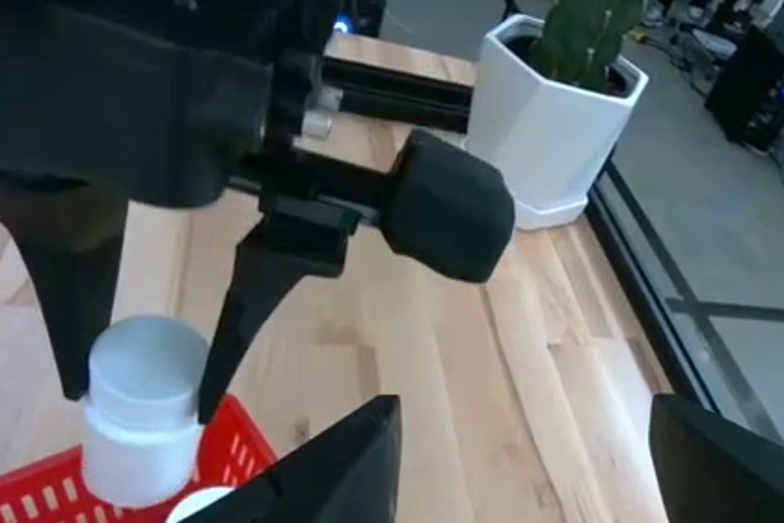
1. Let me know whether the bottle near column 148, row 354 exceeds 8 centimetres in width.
No
